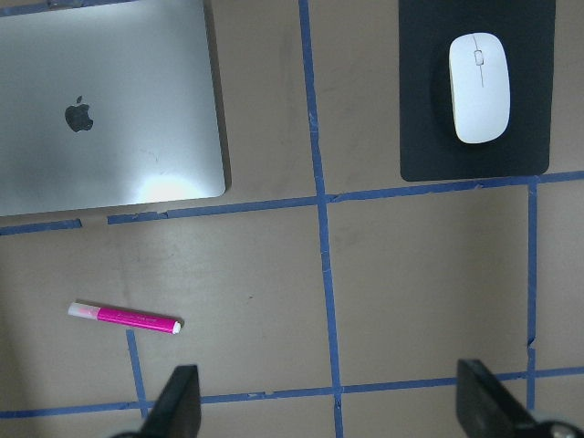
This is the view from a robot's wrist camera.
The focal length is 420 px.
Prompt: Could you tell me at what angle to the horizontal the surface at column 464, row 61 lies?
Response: About 12 degrees.

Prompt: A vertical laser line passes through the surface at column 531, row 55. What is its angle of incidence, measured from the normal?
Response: About 1 degree.

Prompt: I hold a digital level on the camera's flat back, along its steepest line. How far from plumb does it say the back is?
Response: About 79 degrees.

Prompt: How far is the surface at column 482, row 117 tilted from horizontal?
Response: About 8 degrees.

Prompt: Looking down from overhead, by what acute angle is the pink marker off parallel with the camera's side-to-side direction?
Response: About 10 degrees.

